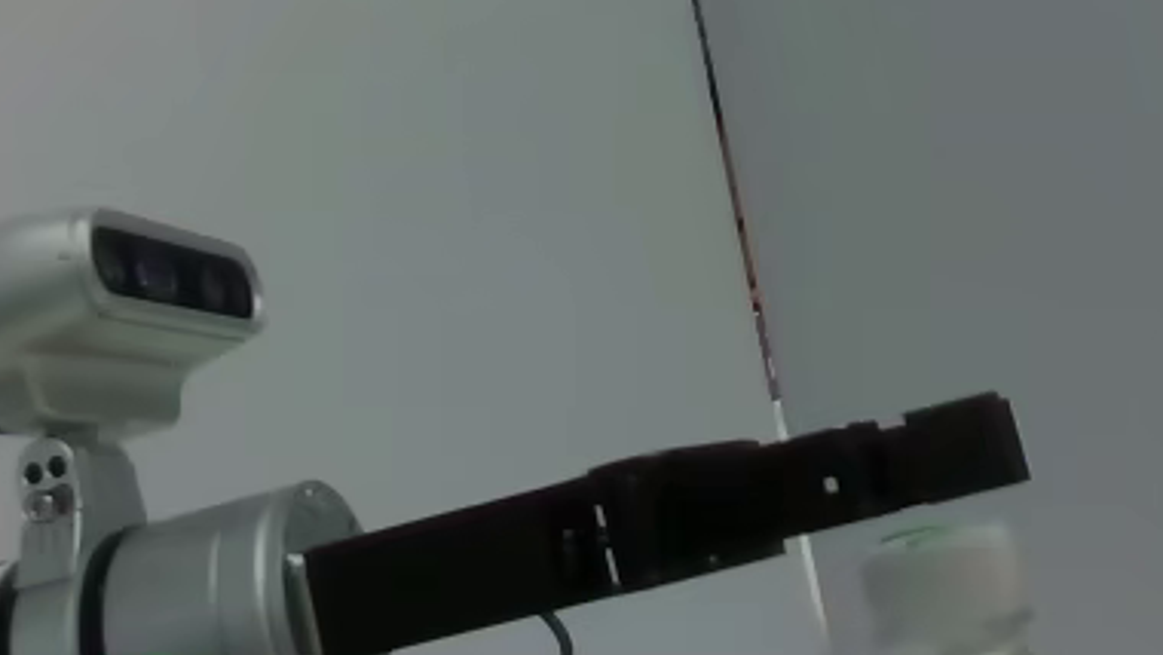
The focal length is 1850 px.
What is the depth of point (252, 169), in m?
0.829
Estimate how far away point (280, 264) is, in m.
0.829
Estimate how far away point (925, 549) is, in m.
0.381
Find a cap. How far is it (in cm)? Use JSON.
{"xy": [938, 580], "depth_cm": 37.9}
